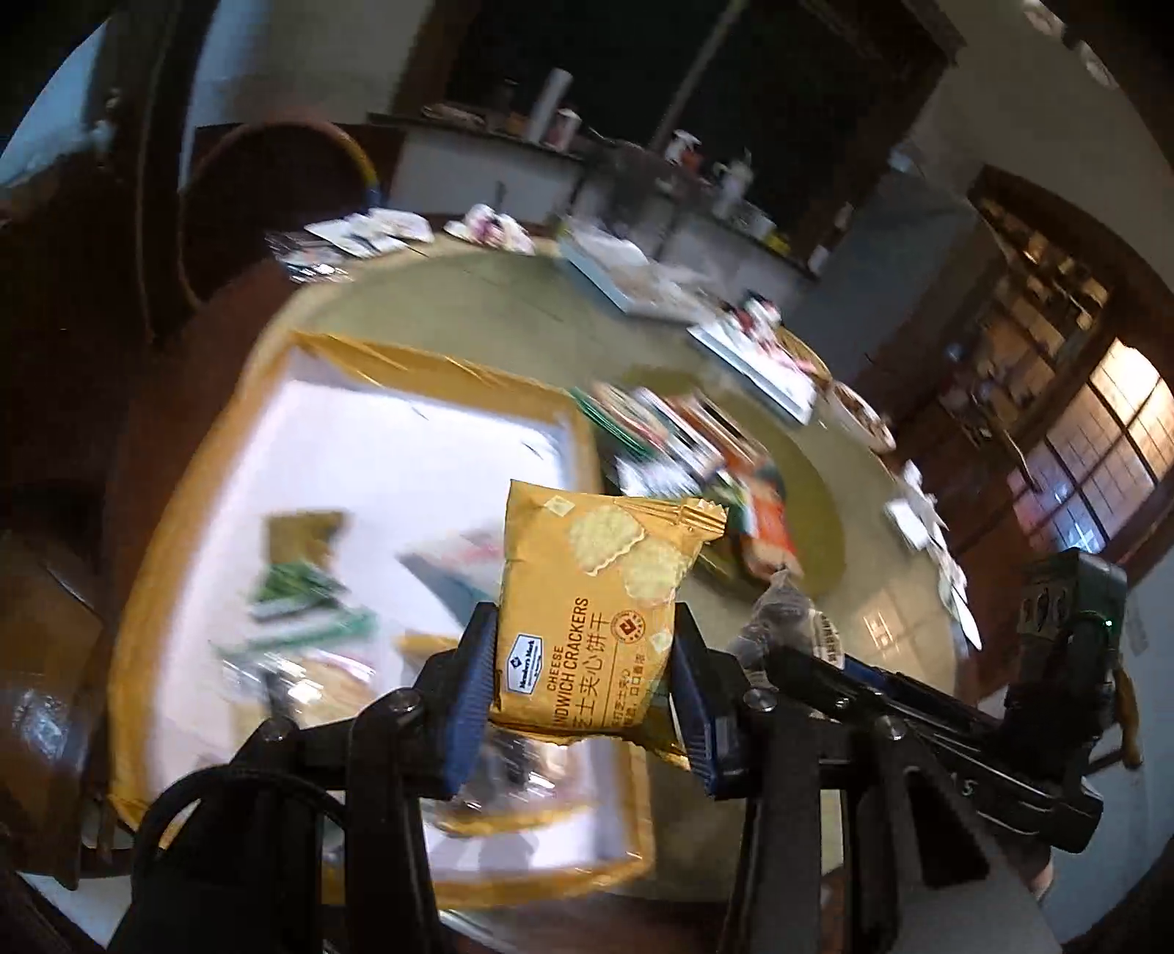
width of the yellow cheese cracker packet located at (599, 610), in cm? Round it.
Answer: 4 centimeters
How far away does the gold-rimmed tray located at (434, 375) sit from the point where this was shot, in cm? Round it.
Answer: 31 centimeters
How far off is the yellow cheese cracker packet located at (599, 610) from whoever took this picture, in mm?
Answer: 107 millimeters
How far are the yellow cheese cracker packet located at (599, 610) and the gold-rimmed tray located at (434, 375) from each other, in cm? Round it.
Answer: 26 centimeters
